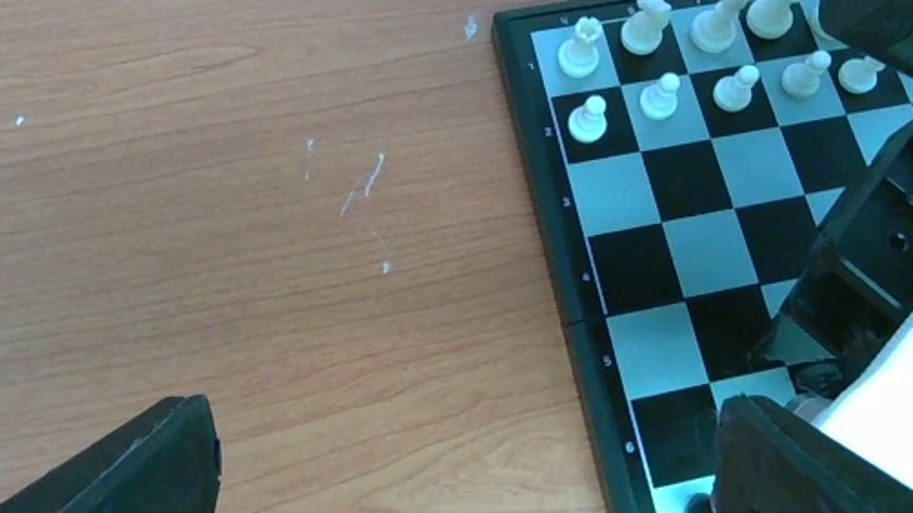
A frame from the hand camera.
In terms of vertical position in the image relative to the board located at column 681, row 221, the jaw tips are further down.
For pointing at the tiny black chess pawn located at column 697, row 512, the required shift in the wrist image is down.
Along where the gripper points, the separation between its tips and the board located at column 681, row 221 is 18.5 cm.
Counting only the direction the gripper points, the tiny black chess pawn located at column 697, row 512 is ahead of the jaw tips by 10.8 cm.
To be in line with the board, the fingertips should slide 8.7 cm right.
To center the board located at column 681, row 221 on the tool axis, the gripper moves 8.7 cm right and 6.4 cm down.
